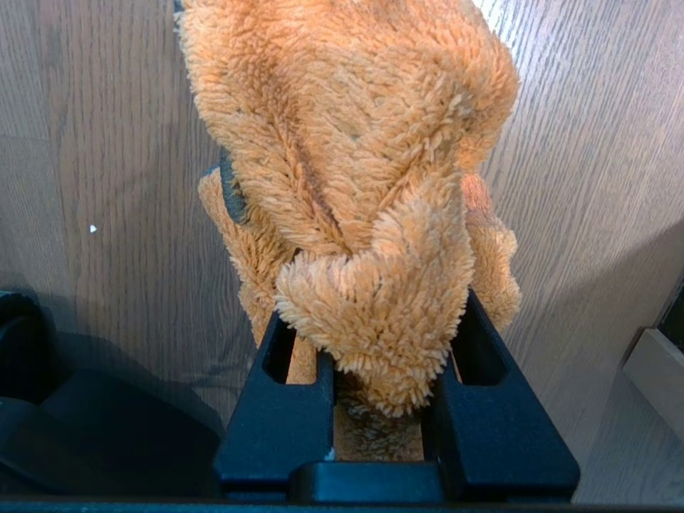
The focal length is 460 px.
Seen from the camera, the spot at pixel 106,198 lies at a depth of 39 cm.
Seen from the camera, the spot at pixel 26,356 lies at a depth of 43 cm.
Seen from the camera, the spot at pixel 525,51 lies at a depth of 34 cm.
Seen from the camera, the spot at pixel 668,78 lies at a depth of 35 cm.
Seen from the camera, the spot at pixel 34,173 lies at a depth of 38 cm.
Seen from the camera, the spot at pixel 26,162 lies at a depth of 38 cm.
